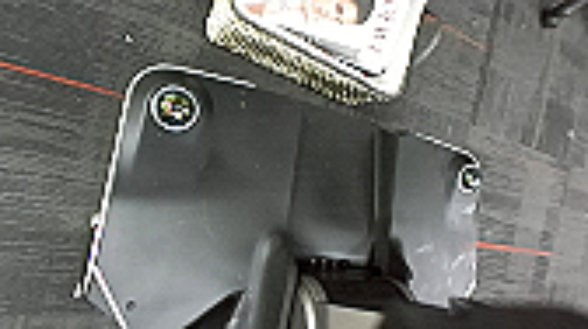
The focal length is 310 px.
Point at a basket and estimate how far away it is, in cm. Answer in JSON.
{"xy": [313, 50], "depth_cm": 56.1}
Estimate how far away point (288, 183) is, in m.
0.450
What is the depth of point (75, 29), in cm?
55.2
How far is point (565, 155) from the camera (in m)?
1.245
